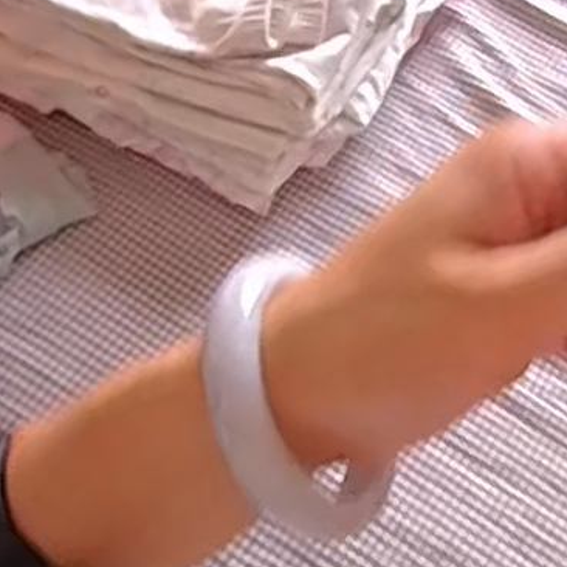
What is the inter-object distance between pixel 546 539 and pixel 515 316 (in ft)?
1.213

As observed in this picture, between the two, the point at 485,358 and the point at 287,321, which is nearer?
the point at 485,358

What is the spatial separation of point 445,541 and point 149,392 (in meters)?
0.321

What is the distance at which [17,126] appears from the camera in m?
0.667

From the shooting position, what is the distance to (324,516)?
0.278m

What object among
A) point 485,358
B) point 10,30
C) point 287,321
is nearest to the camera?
point 485,358

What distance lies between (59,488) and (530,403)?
14.33 inches

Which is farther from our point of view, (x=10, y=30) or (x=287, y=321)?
(x=10, y=30)

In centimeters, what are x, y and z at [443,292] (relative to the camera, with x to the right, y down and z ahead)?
(3.5, 0.2, 23.2)

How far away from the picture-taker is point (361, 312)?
0.244m

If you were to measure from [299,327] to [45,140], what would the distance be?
0.449m

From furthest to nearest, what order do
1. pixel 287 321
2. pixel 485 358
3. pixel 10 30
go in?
pixel 10 30 > pixel 287 321 > pixel 485 358

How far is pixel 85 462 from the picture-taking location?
0.945 ft

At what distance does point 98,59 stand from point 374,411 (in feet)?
1.419

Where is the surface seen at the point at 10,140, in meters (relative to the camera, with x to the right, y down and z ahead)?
(-0.163, -0.086, 0.654)

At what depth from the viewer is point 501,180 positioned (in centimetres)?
24.1

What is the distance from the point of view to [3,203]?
2.037 feet

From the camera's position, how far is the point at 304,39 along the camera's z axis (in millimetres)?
612

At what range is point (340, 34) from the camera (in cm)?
61.9

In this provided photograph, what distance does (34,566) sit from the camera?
0.300 meters

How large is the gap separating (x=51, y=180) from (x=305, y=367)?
43.4cm

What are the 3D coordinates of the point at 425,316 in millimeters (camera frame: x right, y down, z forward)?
(31, 7, 233)
